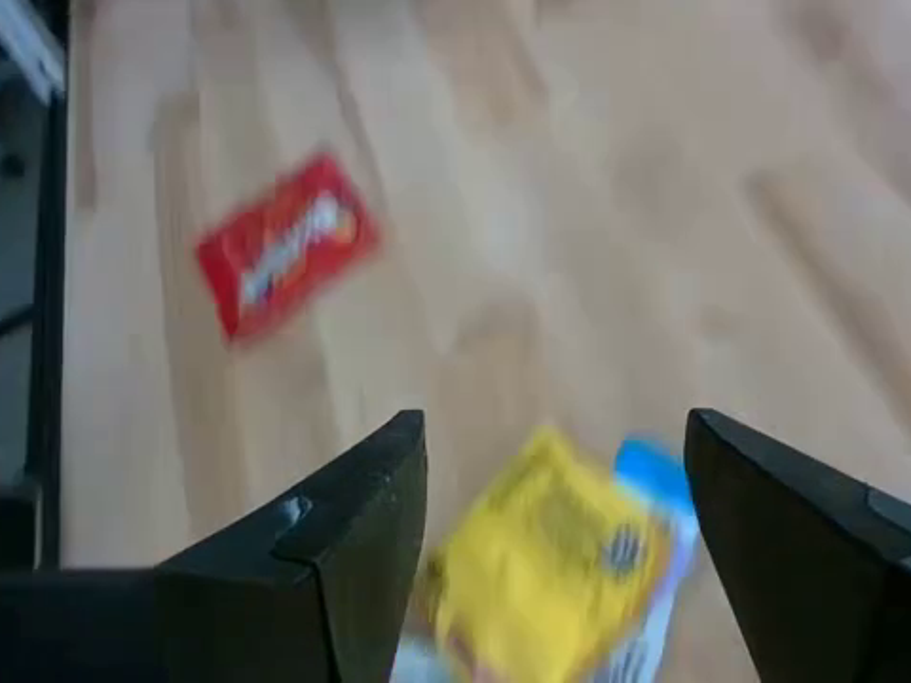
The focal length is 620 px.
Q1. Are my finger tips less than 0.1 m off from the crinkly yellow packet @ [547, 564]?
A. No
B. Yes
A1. B.

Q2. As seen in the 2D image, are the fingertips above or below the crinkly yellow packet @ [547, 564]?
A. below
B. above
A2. B.

